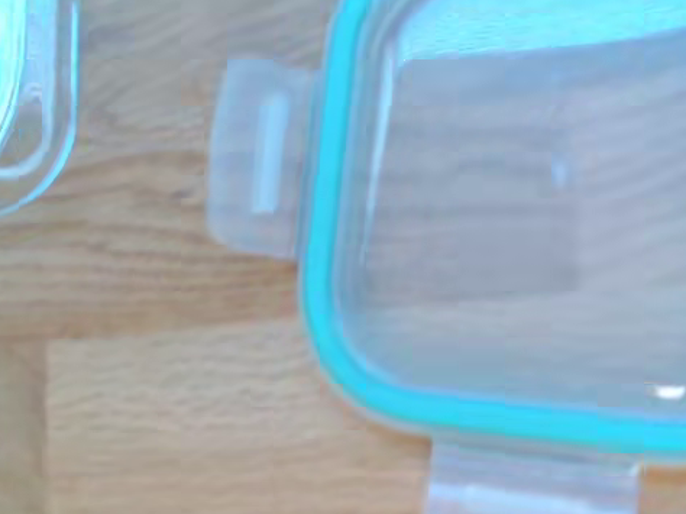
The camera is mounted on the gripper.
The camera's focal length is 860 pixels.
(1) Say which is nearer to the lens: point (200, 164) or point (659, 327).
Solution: point (659, 327)
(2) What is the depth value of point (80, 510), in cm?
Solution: 24.3
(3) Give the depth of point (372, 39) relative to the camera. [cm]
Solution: 23.4
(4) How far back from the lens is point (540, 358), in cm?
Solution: 21.3
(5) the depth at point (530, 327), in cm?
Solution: 21.5
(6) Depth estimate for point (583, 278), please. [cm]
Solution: 21.3
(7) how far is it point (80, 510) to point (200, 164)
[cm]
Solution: 10.1
